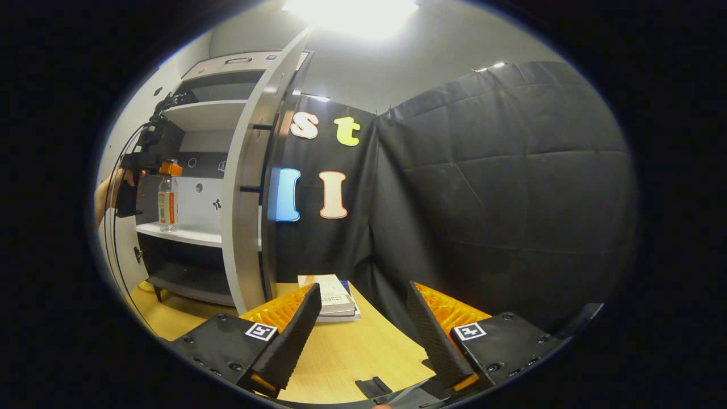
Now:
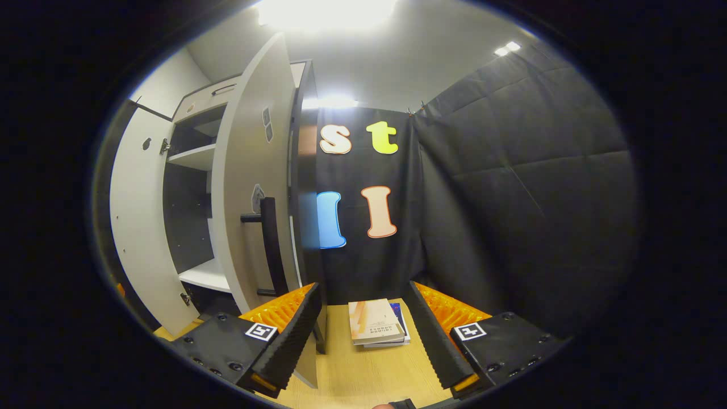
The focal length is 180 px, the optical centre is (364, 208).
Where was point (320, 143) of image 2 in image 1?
[291, 126]
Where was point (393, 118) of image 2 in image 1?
[360, 116]
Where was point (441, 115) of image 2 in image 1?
[403, 118]
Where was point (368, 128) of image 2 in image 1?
[336, 121]
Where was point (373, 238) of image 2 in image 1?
[325, 218]
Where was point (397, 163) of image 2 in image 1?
[355, 155]
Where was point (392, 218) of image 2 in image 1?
[344, 203]
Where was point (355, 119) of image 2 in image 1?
[326, 111]
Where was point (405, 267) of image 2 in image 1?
[352, 250]
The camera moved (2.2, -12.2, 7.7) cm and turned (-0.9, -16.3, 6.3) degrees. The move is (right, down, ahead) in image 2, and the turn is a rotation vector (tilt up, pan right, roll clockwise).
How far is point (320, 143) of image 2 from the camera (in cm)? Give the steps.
Same point in image 1: (291, 126)
Lens distortion: too large to triangulate
Estimated depth ≈ 88.9 cm
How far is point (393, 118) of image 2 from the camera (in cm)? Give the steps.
Same point in image 1: (360, 116)
Lens distortion: too large to triangulate
Estimated depth ≈ 110.0 cm
